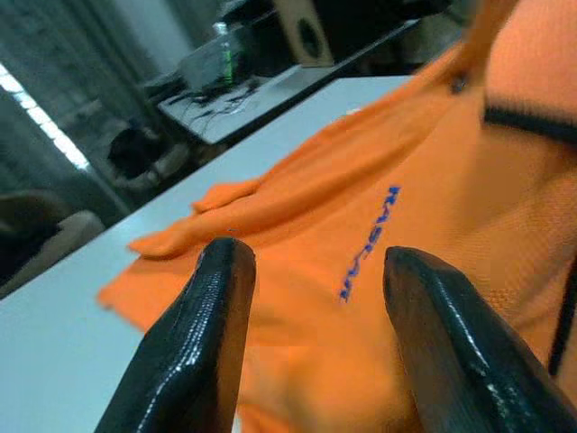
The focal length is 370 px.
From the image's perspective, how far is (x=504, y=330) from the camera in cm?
6.4

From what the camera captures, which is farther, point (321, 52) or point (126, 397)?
point (321, 52)

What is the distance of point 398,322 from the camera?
0.311ft

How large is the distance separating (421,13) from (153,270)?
3.205ft

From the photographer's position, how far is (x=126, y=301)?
45.0 centimetres

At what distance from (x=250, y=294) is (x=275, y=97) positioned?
3.055ft

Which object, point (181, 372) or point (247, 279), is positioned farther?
point (247, 279)

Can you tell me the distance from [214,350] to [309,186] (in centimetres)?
33.6

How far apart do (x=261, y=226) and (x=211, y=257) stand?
342 millimetres

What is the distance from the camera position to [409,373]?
85 millimetres

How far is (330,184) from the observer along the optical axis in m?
0.372

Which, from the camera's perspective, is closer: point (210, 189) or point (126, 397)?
point (126, 397)

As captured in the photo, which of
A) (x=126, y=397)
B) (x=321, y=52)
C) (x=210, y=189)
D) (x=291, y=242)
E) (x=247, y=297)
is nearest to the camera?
(x=126, y=397)

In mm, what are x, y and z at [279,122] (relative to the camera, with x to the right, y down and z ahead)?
(-25, -217, 806)

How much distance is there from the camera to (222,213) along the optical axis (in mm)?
475

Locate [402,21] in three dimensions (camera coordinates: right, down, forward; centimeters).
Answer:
(31.0, -55.2, 99.9)

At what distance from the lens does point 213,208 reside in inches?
21.48

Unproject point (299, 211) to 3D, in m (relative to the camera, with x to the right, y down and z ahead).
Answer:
(0.010, -0.010, 0.394)

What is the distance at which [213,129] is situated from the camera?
95.8cm

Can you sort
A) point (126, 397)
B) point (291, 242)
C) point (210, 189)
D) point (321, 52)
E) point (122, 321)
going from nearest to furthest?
point (126, 397) → point (291, 242) → point (122, 321) → point (210, 189) → point (321, 52)

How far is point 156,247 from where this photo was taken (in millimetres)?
497

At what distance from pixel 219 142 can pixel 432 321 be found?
0.865 meters
